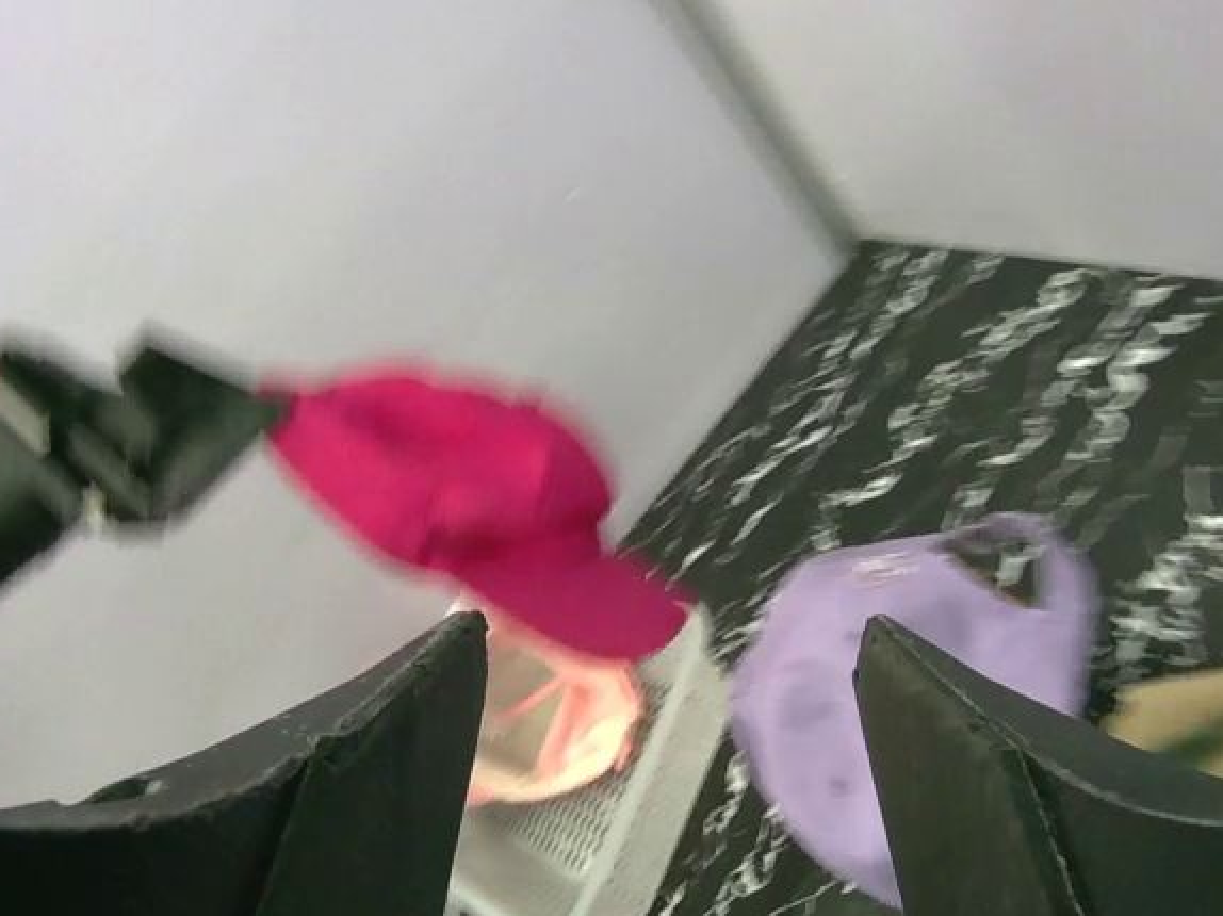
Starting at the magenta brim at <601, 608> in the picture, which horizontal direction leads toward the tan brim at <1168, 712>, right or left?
right
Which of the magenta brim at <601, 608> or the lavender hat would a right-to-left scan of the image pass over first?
the lavender hat
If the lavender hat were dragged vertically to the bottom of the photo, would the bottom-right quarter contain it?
yes
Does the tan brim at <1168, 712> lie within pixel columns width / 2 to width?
yes
